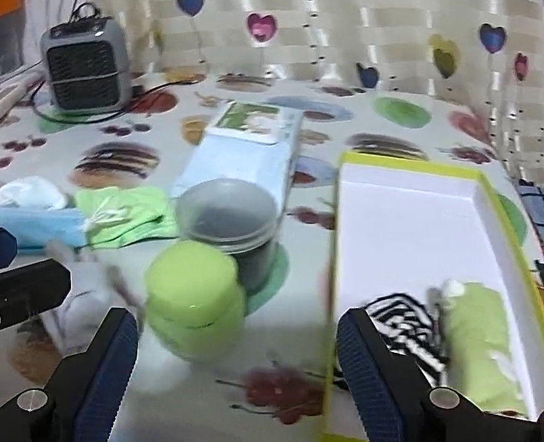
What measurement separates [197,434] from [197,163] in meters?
0.211

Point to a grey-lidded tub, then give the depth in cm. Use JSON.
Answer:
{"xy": [230, 226], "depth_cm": 26.5}

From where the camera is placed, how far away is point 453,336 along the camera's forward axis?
0.226 metres

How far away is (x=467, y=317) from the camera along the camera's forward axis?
0.759ft

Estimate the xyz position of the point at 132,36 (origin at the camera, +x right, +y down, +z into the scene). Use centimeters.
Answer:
(-24.2, -32.8, 65.9)

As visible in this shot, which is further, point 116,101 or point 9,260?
point 116,101

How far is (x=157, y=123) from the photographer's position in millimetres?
508

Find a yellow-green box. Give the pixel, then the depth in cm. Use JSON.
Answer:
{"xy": [524, 273], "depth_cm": 27.6}

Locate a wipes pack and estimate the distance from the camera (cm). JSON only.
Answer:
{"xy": [243, 151], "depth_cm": 33.6}

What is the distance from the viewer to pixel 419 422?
7.4 cm

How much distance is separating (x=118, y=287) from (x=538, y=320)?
30.6cm

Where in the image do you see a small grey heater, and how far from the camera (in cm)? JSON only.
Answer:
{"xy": [88, 70], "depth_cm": 47.6}

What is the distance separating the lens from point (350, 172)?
1.317 feet

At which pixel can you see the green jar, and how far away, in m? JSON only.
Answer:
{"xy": [196, 307], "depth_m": 0.212}

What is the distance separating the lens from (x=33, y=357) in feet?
0.771

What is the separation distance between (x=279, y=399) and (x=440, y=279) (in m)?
0.164

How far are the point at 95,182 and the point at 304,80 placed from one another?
43.1cm

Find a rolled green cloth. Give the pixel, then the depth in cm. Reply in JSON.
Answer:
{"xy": [480, 340], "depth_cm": 21.5}

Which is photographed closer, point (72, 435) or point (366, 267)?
point (72, 435)

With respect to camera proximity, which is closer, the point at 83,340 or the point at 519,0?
the point at 83,340

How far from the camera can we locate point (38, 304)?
131mm

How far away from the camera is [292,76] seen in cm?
68.6

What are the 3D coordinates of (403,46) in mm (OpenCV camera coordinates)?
(225, -288, 630)
